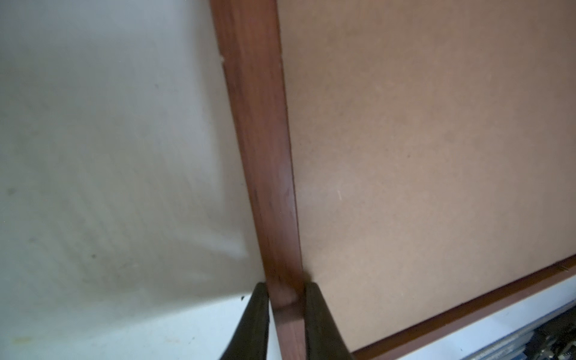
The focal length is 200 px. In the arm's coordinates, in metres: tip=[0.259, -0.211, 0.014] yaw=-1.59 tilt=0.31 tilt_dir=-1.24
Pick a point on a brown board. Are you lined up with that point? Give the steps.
Brown board: pixel (430, 91)
Where the gripper would land: (285, 296)
Gap right in the picture ≈ 0.054 m
Gap up in the picture ≈ 0.083 m
Picture right, in the arm's axes = (cos(yaw), sin(yaw)) = (cos(-1.59), sin(-1.59)) = (-0.019, -1.000)
Picture up, in the arm's axes = (-sin(yaw), cos(yaw)) = (1.000, -0.019)
Move = gap right × picture right + gap up × picture up = 0.054 × (-0.019, -1.000) + 0.083 × (1.000, -0.019) = (0.082, -0.056) m
Goal = tip + move = (0.259, -0.211) + (0.082, -0.056) = (0.341, -0.267) m
Length of the move = √(0.082² + (-0.056)²) = 0.099 m
Lined up (within 0.02 m)? 0.099 ≥ 0.02, so no
